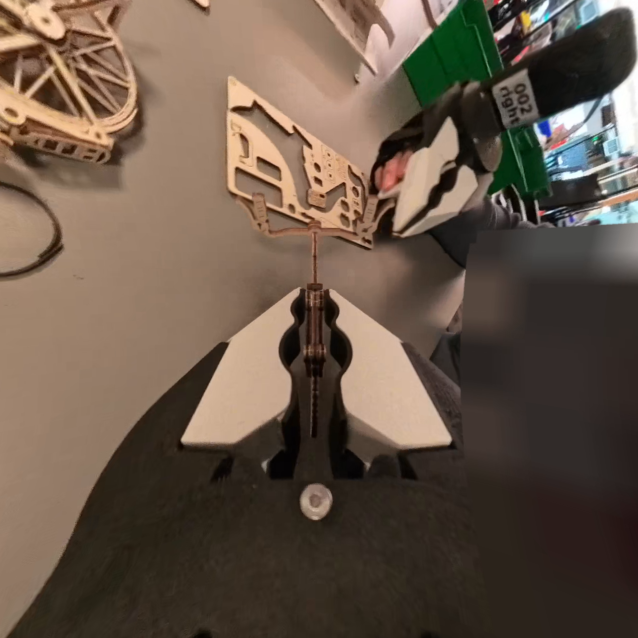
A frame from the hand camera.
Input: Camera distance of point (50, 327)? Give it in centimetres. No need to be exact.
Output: 11 centimetres
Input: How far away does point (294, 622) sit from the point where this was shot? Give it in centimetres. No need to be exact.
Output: 4 centimetres
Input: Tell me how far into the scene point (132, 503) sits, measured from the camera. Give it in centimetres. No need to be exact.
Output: 5 centimetres
